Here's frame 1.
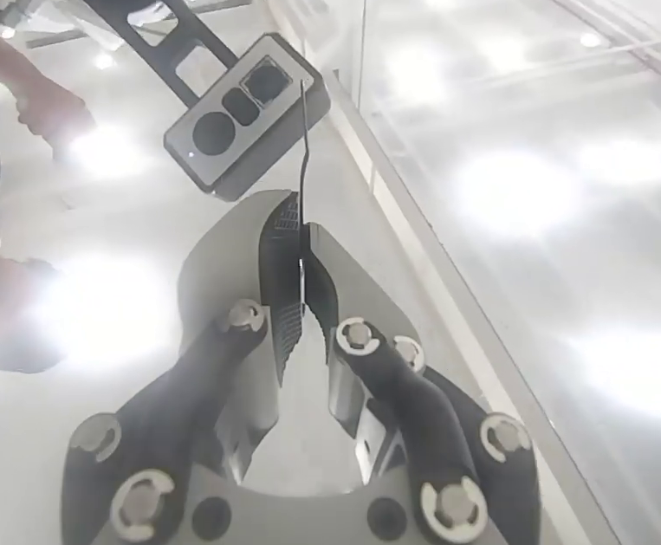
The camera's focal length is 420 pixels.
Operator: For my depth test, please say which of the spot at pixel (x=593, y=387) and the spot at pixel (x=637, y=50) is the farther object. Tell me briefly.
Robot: It would be the spot at pixel (x=637, y=50).
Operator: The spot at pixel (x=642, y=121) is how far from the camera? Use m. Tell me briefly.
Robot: Its depth is about 4.63 m.
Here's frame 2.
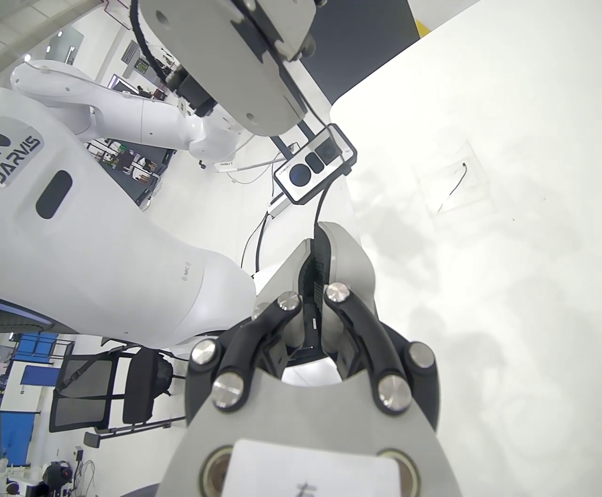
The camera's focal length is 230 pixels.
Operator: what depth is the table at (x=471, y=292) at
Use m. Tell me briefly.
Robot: 0.31 m, roughly.
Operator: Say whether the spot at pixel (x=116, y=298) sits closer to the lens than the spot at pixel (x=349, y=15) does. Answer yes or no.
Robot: Yes
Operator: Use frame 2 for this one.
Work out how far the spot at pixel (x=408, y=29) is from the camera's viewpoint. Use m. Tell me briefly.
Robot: Looks like 1.46 m.
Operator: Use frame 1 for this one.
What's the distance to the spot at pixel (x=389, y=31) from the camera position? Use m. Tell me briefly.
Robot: Around 6.25 m.
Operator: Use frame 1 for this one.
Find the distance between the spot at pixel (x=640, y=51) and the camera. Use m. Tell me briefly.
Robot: About 4.93 m from the camera.
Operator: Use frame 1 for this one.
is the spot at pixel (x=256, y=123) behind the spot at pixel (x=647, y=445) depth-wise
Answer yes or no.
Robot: No
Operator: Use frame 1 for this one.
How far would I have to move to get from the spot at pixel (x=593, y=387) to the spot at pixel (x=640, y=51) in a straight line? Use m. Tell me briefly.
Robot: ~4.19 m
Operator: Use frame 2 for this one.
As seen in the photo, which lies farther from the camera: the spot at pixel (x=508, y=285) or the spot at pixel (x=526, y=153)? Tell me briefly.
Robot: The spot at pixel (x=526, y=153) sits farther back.
